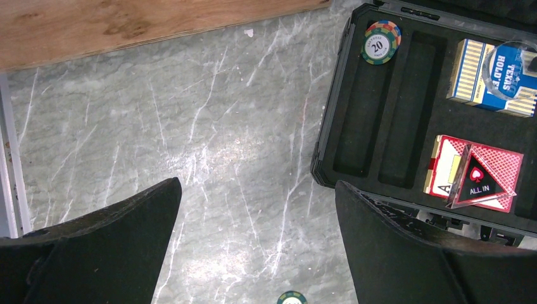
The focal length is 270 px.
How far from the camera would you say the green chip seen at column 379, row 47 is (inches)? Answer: 12 in
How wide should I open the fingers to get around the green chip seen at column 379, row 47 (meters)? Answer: 0.04 m
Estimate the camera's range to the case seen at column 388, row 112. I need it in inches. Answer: 12 in
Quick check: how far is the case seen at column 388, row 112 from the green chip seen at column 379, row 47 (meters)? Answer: 0.07 m
